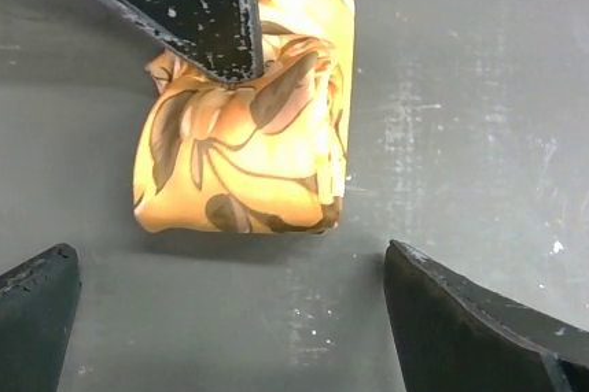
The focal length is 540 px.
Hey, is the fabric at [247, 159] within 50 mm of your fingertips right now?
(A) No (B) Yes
(B)
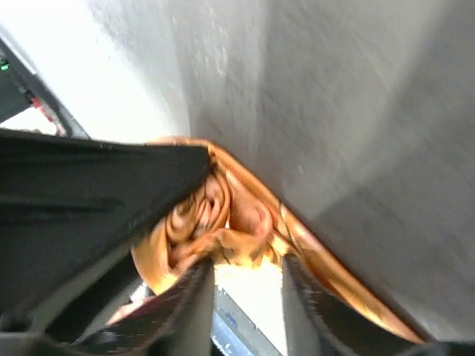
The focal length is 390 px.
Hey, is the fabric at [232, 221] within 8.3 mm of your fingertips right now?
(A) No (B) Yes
(A)
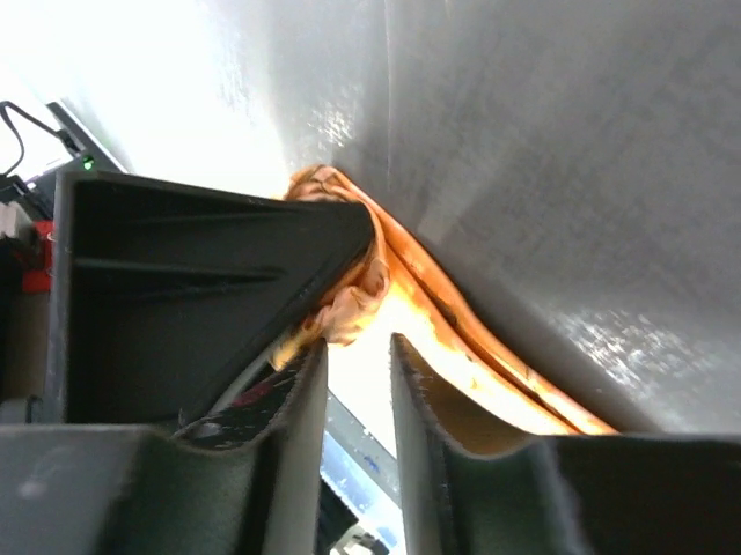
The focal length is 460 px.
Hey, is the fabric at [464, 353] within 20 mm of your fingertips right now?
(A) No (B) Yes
(A)
